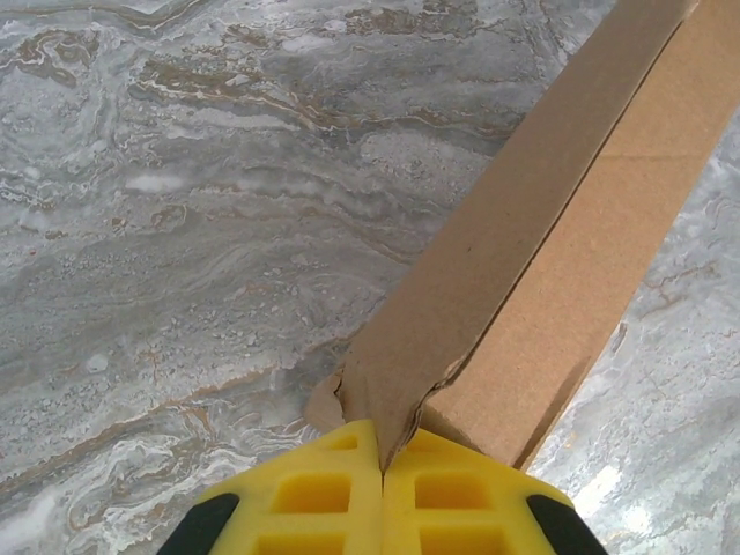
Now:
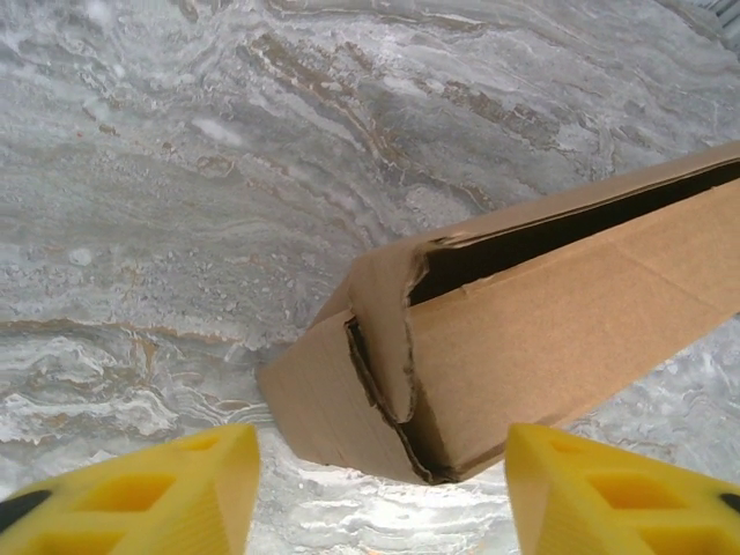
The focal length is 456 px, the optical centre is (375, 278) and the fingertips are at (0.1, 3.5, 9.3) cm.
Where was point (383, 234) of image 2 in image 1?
[356, 200]
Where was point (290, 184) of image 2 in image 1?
[247, 198]
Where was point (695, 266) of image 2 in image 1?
[654, 124]
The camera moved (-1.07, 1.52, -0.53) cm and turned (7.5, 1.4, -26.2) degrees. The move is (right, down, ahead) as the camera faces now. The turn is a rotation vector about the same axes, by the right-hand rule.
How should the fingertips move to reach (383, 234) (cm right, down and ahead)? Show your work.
In image 1: (356, 200)
Lens distortion: small
Without the rotation = (356, 200) rotated by (-7.5, -1.4, 26.2) degrees = (368, 256)
Disparity in y = 256 − 234 = 22 px
Pixels from centre = 256 − 278 = -22 px
Depth = (focal length × move down − pixels from centre × move ahead) / disparity = (456 × 1.52 − (-22) × (-0.53)) / 22 = (693.12 − 11.66) / 22 = 681.46 / 22 = 31.0 cm
Right of the camera = (x − centre x) × depth / focal length = (383 − 375) × 31.0 / 456 = 0.5 cm
Down from the camera = (y − centre y) × depth / focal length = (234 − 278) × 31.0 / 456 = -3.0 cm
Offset = (right, down, depth) − fingertips = (0.5, -3.0, 31.0) − (0.1, 3.5, 9.3) = (0.4, -6.5, 21.7) cm
Between the fingers? no
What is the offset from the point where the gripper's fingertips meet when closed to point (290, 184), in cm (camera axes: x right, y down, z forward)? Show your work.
In image 1: (247, 198)
Lens distortion: small
Without the rotation = (247, 198) rotated by (-7.5, -1.4, 26.2) degrees = (273, 206)
Disparity in y = 206 − 184 = 22 px
Pixels from centre = 206 − 278 = -72 px
Depth = (focal length × move down − pixels from centre × move ahead) / disparity = (456 × 1.52 − (-72) × (-0.53)) / 22 = (693.12 − 38.16) / 22 = 654.96 / 22 = 29.8 cm
Right of the camera = (x − centre x) × depth / focal length = (290 − 375) × 29.8 / 456 = -5.6 cm
Down from the camera = (y − centre y) × depth / focal length = (184 − 278) × 29.8 / 456 = -6.1 cm
Offset = (right, down, depth) − fingertips = (-5.6, -6.1, 29.8) − (0.1, 3.5, 9.3) = (-5.7, -9.6, 20.5) cm
Between the fingers? no
